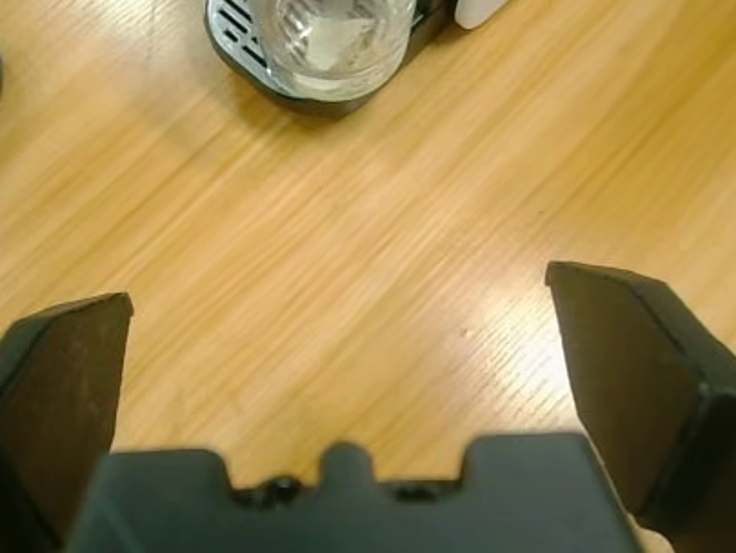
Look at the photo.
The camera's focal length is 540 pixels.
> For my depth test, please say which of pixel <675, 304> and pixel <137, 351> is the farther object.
Pixel <137, 351>
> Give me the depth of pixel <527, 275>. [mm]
248 mm
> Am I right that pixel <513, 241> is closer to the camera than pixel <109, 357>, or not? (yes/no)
No
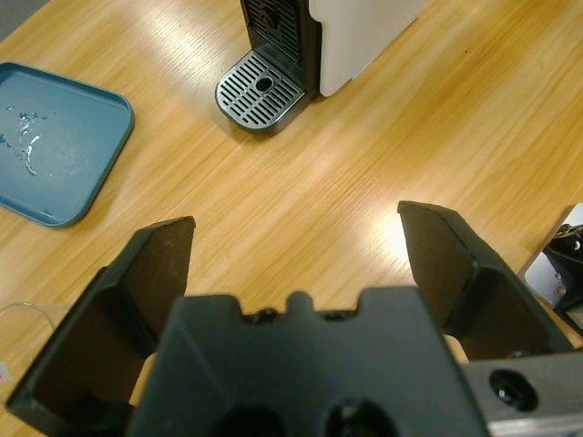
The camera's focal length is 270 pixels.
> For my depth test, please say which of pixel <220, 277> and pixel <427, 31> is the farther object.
Pixel <427, 31>
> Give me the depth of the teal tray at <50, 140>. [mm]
316 mm
